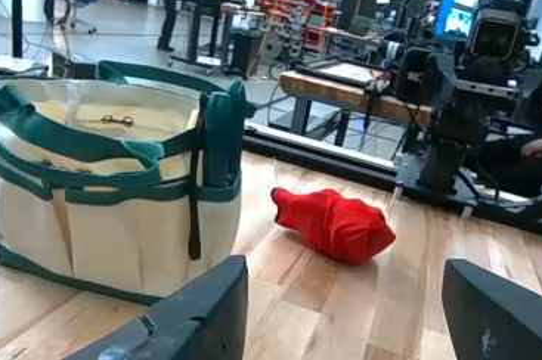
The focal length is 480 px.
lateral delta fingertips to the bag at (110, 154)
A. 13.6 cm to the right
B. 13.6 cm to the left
B
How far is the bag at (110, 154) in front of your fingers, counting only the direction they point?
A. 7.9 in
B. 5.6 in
A
